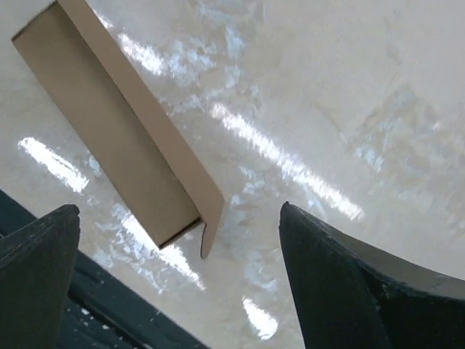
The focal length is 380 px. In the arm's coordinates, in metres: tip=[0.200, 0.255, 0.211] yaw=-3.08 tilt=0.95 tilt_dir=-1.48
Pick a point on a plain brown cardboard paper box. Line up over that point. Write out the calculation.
Plain brown cardboard paper box: at (66, 46)
Going straight down, the gripper lands at: (186, 204)
Gap right in the image ≈ -0.082 m
Gap up in the image ≈ 0.107 m
Image right, in the arm's axes = (cos(yaw), sin(yaw)) = (cos(-3.08), sin(-3.08)) = (-0.998, -0.062)
Image up, in the arm's axes = (-sin(yaw), cos(yaw)) = (0.062, -0.998)
Move = gap right × image right + gap up × image up = -0.082 × (-0.998, -0.062) + 0.107 × (0.062, -0.998) = (0.088, -0.102) m
Goal = tip + move = (0.200, 0.255) + (0.088, -0.102) = (0.288, 0.153) m
Length of the move = √(0.088² + (-0.102)²) = 0.135 m
Lined up already (within 0.02 m)? 0.135 ≥ 0.02, so no
